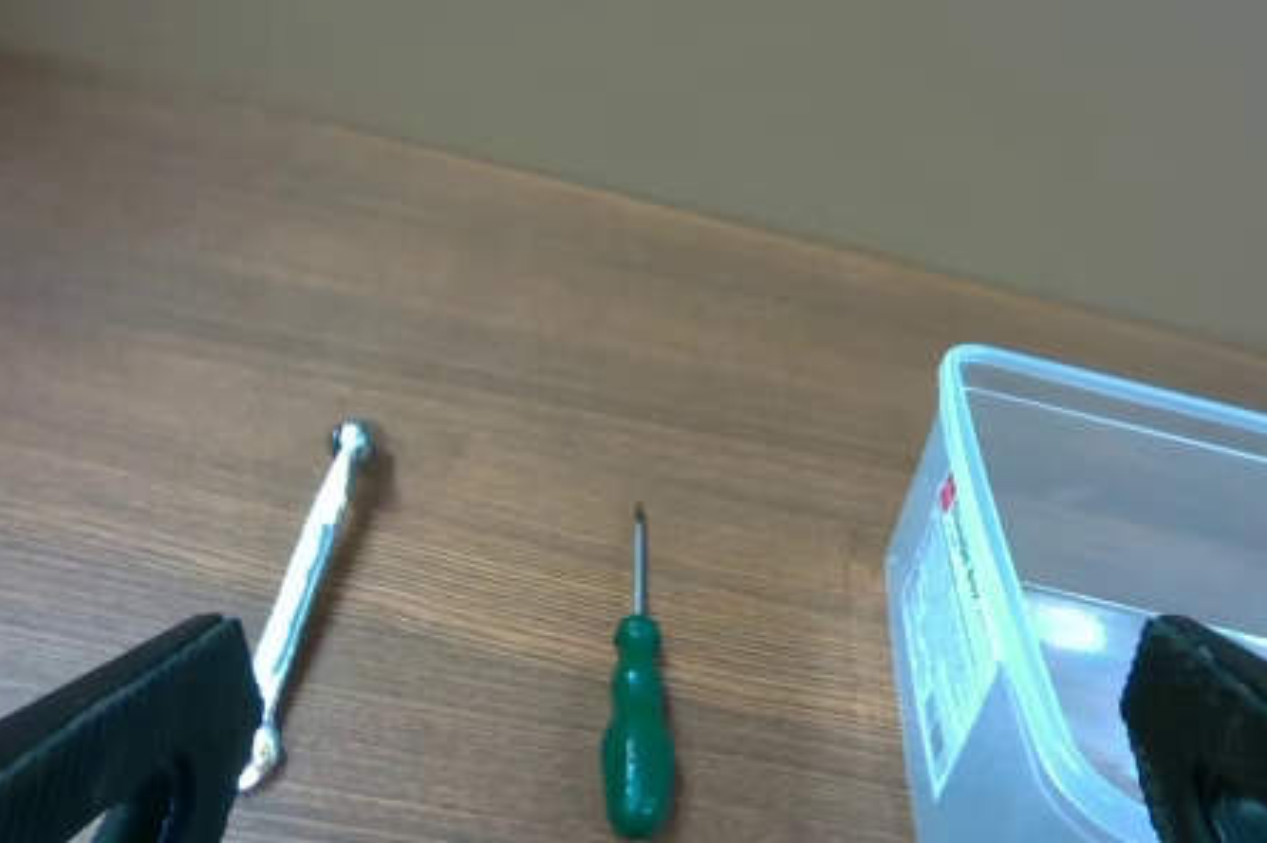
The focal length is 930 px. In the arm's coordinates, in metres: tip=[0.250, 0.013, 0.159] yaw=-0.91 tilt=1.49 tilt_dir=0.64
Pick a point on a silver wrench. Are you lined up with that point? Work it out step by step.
Silver wrench: pixel (351, 440)
Spot straight below the gripper: below the image
Error right in the image ~ -0.092 m
Error up in the image ~ 0.202 m
Image right, in the arm's axes = (cos(yaw), sin(yaw)) = (cos(-0.91), sin(-0.91)) = (0.614, -0.790)
Image up, in the arm's axes = (-sin(yaw), cos(yaw)) = (0.790, 0.614)
Move = error right * image right + error up * image up = -0.092 * (0.614, -0.790) + 0.202 * (0.790, 0.614) = (0.103, 0.197) m
Goal = tip + move = (0.250, 0.013) + (0.103, 0.197) = (0.353, 0.210) m
Distance to move = sqrt(0.103**2 + 0.197**2) = 0.222 m
Lined up (within 0.02 m)? 0.222 >= 0.02, so no
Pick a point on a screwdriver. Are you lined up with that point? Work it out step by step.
Screwdriver: pixel (636, 739)
Spot straight below the gripper: below the image
Error right in the image ~ 0.019 m
Error up in the image ~ 0.101 m
Image right, in the arm's axes = (cos(yaw), sin(yaw)) = (cos(-0.91), sin(-0.91)) = (0.614, -0.790)
Image up, in the arm's axes = (-sin(yaw), cos(yaw)) = (0.790, 0.614)
Move = error right * image right + error up * image up = 0.019 * (0.614, -0.790) + 0.101 * (0.790, 0.614) = (0.091, 0.047) m
Goal = tip + move = (0.250, 0.013) + (0.091, 0.047) = (0.341, 0.060) m
Distance to move = sqrt(0.091**2 + 0.047**2) = 0.102 m
Lined up (within 0.02 m)? 0.102 >= 0.02, so no
